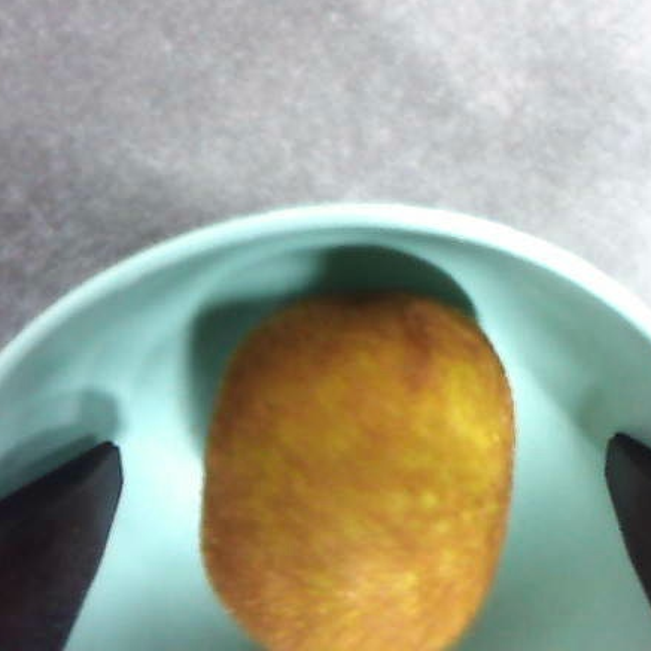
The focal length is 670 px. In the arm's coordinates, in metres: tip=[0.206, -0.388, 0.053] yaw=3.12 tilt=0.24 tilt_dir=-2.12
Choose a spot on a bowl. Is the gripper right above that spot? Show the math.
Bowl: pixel (580, 309)
Spot straight below the gripper: (372, 456)
Error right in the picture ≈ 0.037 m
Error up in the picture ≈ 0.027 m
Picture right, in the arm's axes = (cos(yaw), sin(yaw)) = (cos(3.12), sin(3.12)) = (-1.000, 0.022)
Picture up, in the arm's axes = (-sin(yaw), cos(yaw)) = (-0.022, -1.000)
Move = error right · picture right + error up · picture up = 0.037 · (-1.000, 0.022) + 0.027 · (-0.022, -1.000) = (-0.038, -0.026) m
Goal = tip + move = (0.206, -0.388) + (-0.038, -0.026) = (0.168, -0.414) m
Distance to move = √((-0.038)² + (-0.026)²) = 0.046 m
Lined up (within 0.02 m)? 0.046 ≥ 0.02, so no
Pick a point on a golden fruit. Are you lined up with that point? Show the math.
Golden fruit: pixel (356, 465)
Spot straight below the gripper: (372, 456)
Error right in the picture ≈ -0.004 m
Error up in the picture ≈ 0.003 m
Picture right, in the arm's axes = (cos(yaw), sin(yaw)) = (cos(3.12), sin(3.12)) = (-1.000, 0.022)
Picture up, in the arm's axes = (-sin(yaw), cos(yaw)) = (-0.022, -1.000)
Move = error right · picture right + error up · picture up = -0.004 · (-1.000, 0.022) + 0.003 · (-0.022, -1.000) = (0.004, -0.003) m
Goal = tip + move = (0.206, -0.388) + (0.004, -0.003) = (0.210, -0.391) m
Distance to move = √(0.004² + (-0.003)²) = 0.005 m
Lined up (within 0.02 m)? 0.005 < 0.02, so yes
